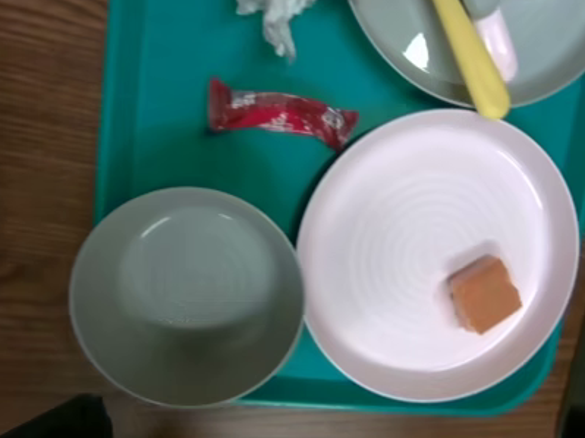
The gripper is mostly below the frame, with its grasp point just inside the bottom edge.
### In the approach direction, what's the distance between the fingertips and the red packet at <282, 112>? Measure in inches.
Looks like 8.4 in.

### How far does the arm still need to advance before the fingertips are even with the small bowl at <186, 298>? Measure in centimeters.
Looks like 18.0 cm.

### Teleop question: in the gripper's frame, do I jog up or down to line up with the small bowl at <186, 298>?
Move down.

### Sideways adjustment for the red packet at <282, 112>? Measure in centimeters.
I'd say 3.1 cm to the left.

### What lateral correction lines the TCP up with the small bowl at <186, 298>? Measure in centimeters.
About 9.2 cm to the left, I think.

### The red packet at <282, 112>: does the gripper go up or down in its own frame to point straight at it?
Shift up.

